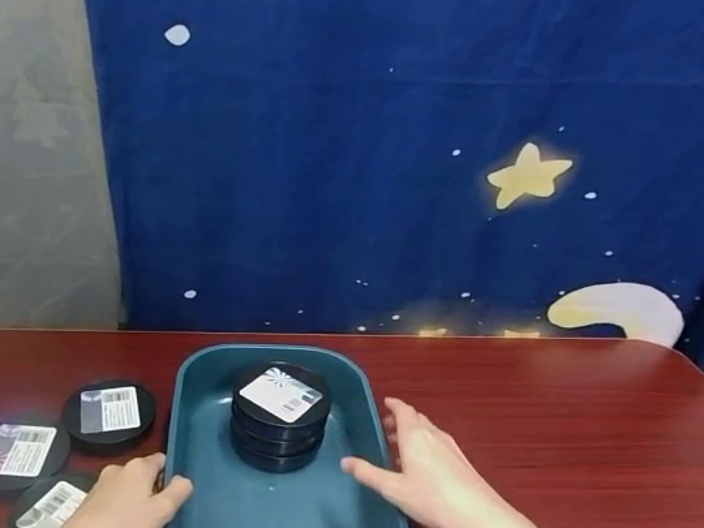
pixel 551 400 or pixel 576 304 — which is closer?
pixel 551 400

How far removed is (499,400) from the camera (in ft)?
2.090

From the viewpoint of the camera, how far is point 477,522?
368 millimetres

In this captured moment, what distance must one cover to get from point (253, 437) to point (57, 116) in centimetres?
33.4

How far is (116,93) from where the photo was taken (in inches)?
18.42

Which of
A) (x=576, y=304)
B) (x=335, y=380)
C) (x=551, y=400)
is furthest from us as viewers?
(x=576, y=304)

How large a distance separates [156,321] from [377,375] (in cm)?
23.8

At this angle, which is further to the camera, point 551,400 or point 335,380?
point 551,400

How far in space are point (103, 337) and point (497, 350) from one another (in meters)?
0.428

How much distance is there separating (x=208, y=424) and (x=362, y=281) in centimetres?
22.4

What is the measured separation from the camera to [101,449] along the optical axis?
0.471 meters

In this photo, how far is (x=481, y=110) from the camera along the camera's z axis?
21.93 inches

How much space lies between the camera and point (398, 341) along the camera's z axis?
0.698m

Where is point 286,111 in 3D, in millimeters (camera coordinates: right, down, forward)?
(-55, -140, 510)

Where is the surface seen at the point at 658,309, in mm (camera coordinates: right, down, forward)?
(321, 55, 729)

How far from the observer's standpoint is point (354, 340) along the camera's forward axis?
68.3 cm

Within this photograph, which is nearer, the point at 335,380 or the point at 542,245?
the point at 335,380

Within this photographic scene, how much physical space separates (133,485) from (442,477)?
19.4 centimetres

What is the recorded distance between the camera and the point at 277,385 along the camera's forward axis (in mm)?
500

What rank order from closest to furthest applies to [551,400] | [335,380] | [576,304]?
[335,380] < [551,400] < [576,304]

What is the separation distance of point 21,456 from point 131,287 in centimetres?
20.8

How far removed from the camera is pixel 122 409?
50.4cm

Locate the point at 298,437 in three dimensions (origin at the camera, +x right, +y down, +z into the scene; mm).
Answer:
(-44, 159, 504)
